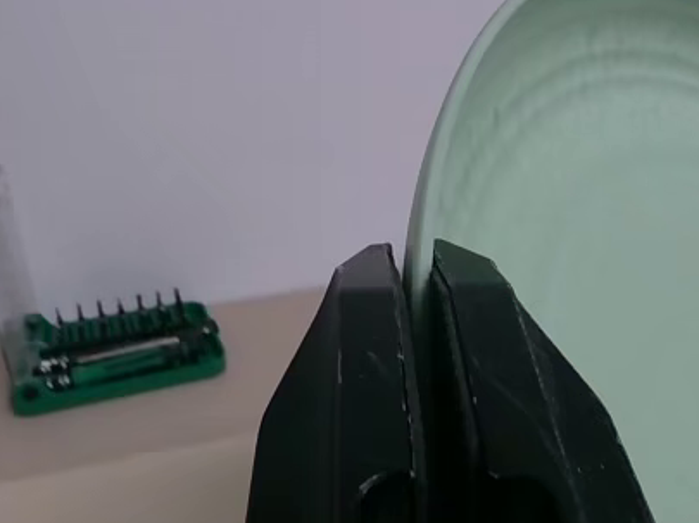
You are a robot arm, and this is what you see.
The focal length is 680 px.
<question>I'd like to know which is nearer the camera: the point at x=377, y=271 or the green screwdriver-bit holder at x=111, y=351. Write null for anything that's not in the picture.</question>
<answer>point at x=377, y=271</answer>
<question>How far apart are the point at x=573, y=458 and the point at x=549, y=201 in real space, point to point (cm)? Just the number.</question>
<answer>8.1</answer>
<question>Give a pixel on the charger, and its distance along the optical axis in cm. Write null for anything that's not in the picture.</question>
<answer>null</answer>
